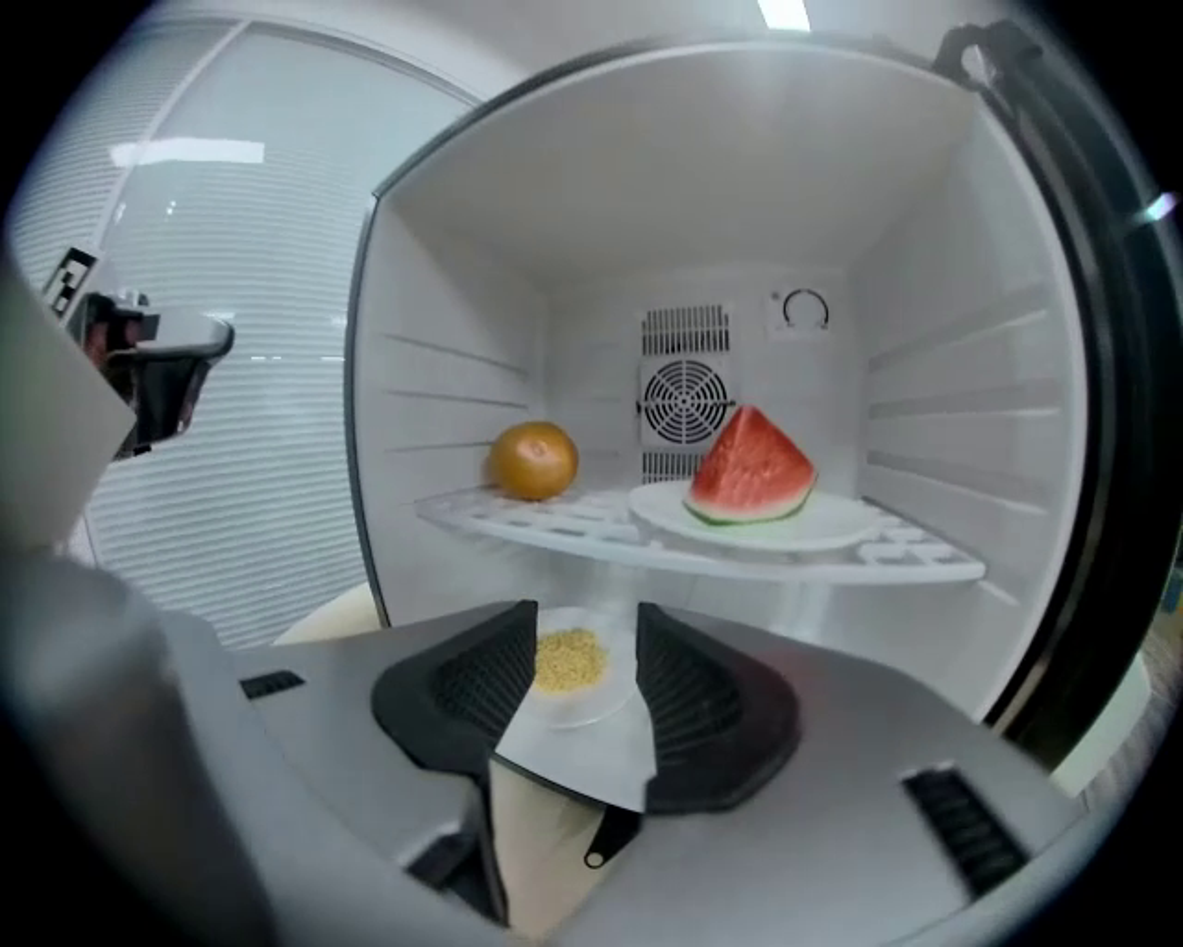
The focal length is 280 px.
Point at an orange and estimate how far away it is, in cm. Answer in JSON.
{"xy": [535, 459], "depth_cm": 20.0}
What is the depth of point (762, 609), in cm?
26.4
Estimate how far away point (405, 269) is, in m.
0.158
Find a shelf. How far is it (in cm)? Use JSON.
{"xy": [538, 522], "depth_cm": 17.1}
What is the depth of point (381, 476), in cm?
17.0
